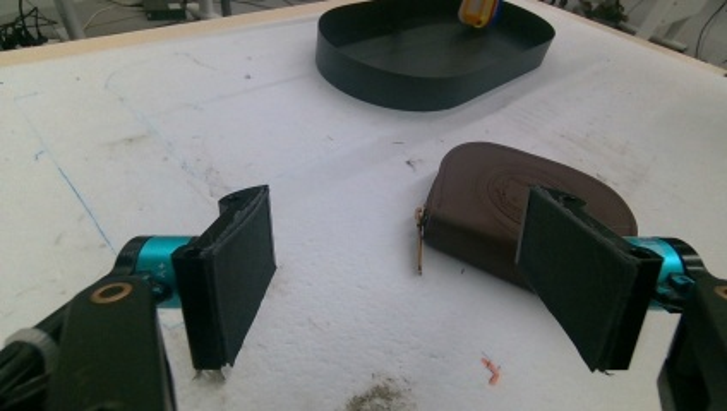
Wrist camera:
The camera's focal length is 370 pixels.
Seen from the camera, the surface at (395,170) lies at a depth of 24.6 cm.
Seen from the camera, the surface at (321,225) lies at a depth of 20.5 cm.
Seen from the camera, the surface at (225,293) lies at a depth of 7.4 cm.
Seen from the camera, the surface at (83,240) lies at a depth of 17.7 cm.
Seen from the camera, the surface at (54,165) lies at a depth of 20.9 cm.
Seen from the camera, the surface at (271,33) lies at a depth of 37.2 cm.
